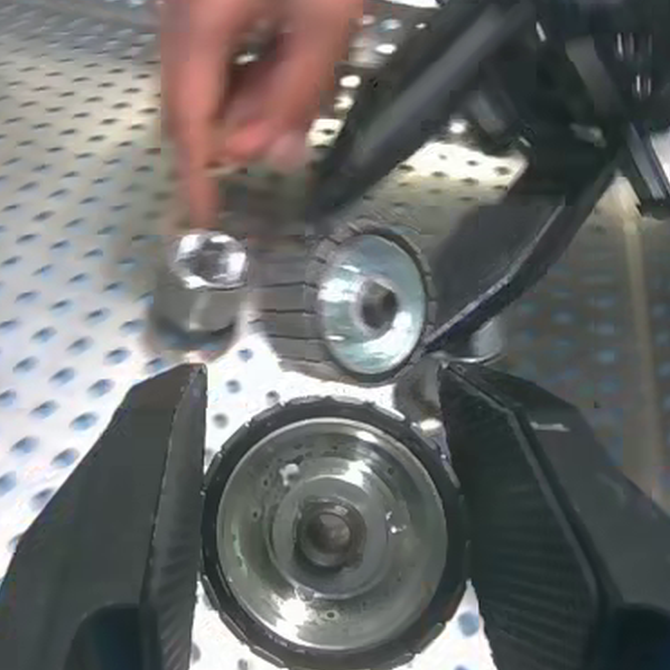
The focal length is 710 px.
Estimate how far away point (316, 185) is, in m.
0.153
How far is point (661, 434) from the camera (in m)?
0.237
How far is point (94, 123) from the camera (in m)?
0.348
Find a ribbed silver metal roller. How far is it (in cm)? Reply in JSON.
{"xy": [345, 295], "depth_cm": 14.4}
